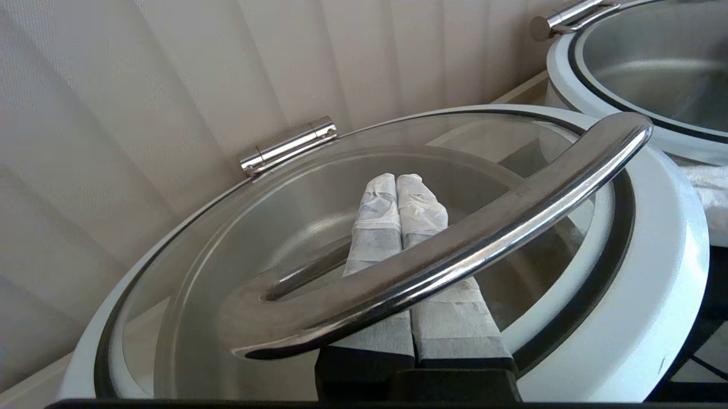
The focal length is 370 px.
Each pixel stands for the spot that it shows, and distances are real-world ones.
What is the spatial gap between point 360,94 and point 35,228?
0.36m

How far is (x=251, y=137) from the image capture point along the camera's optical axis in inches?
16.27

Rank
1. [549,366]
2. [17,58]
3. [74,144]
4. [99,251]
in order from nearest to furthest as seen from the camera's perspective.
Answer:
[549,366] < [17,58] < [74,144] < [99,251]

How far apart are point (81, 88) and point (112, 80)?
0.03 meters

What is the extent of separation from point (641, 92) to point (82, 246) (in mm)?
719

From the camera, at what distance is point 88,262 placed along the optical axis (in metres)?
0.39

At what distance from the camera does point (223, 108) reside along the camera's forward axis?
1.252 ft

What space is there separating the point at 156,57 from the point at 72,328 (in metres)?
0.32

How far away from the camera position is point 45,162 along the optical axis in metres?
0.33

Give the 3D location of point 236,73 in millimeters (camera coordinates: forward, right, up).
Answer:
(370, -129, 139)

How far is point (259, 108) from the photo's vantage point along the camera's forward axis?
400 millimetres

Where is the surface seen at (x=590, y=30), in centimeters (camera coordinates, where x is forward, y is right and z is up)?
(46.6, 28.8, 23.1)

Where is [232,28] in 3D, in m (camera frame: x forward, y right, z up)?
(0.346, -0.125, 0.173)

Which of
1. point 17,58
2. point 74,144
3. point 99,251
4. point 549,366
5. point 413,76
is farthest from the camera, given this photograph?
point 413,76

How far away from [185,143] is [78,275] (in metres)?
0.18

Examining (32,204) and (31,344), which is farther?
(31,344)

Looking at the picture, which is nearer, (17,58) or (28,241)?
(17,58)

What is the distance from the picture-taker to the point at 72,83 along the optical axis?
0.31m

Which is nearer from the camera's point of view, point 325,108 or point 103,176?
point 103,176

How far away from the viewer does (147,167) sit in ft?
1.23

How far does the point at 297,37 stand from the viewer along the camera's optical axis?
38.0cm

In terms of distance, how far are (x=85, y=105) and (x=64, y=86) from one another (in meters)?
0.02

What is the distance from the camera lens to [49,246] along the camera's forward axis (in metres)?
0.36
